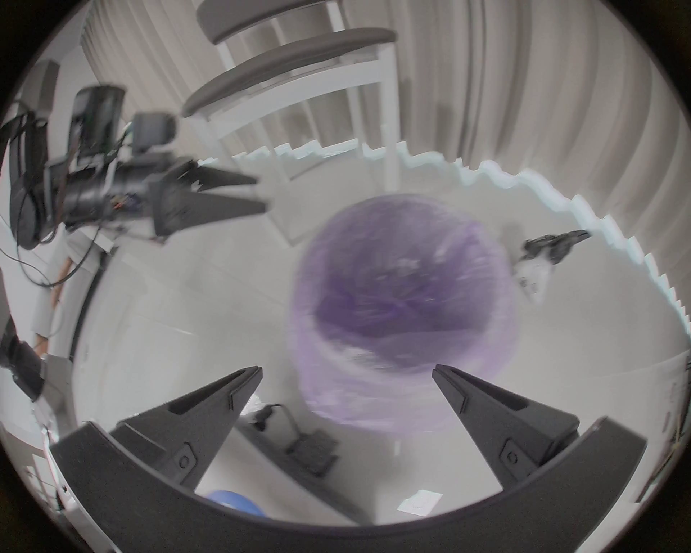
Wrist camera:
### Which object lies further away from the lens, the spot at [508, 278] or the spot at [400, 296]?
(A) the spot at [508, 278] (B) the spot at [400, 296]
B

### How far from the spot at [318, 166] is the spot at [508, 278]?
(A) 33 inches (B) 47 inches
A

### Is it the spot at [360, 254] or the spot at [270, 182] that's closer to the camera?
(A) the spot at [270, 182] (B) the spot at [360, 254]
B

